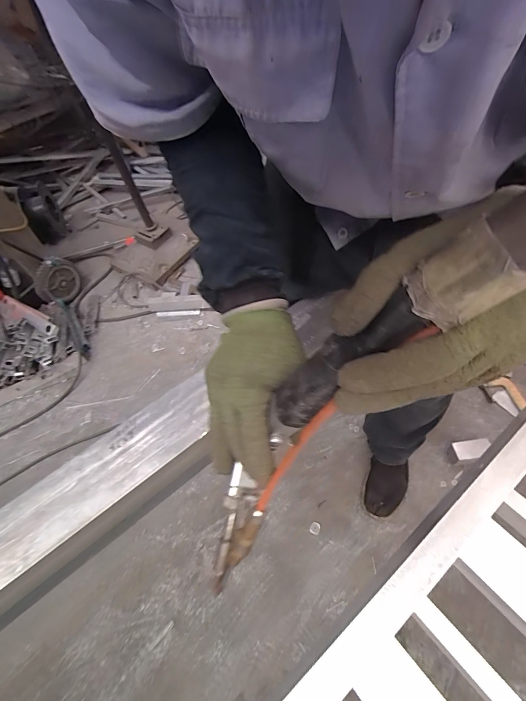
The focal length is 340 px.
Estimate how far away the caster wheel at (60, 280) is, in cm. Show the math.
Edges: (33, 280), (82, 280)
True size ~ 20.8 cm
Apparent size = 82 - 33 = 49 px
Depth = focal length * true size / apparent size = 340 * 20.8 / 49 = 144.3 cm
